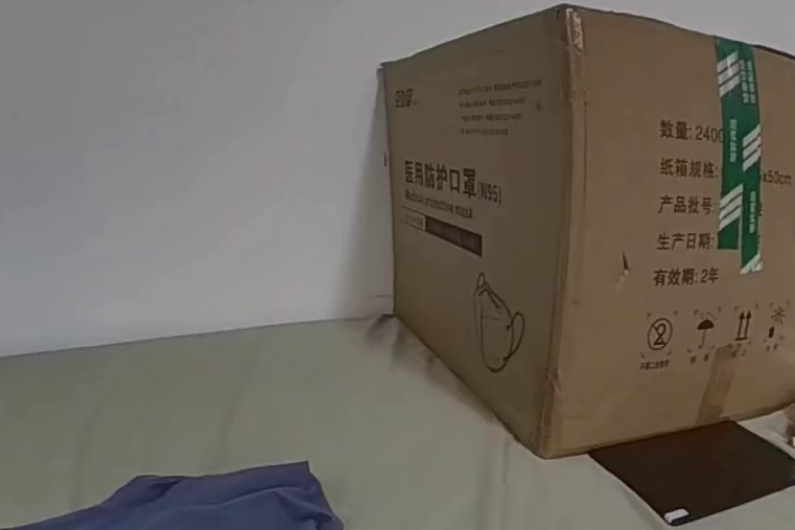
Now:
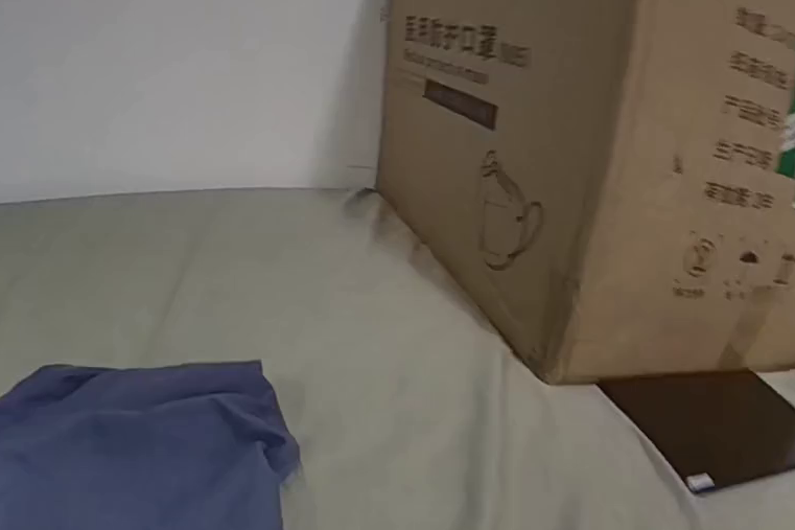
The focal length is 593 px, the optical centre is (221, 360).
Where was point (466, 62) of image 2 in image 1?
[455, 199]
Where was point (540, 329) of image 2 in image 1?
[533, 415]
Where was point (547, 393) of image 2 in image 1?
[543, 465]
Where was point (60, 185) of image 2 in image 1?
[119, 329]
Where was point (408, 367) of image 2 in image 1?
[427, 458]
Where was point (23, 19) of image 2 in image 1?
[80, 186]
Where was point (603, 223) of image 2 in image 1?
[569, 321]
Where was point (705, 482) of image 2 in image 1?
[681, 515]
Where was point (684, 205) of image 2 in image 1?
[637, 294]
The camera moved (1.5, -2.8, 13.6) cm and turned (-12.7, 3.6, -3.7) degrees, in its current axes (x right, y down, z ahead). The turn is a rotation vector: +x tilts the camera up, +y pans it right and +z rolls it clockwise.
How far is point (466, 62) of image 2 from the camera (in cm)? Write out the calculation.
Match in image 1: (455, 199)
Lens distortion: too large to triangulate
Estimated depth ≈ 62.5 cm
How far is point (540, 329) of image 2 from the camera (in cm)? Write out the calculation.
Match in image 1: (533, 415)
Lens distortion: too large to triangulate
Estimated depth ≈ 53.1 cm
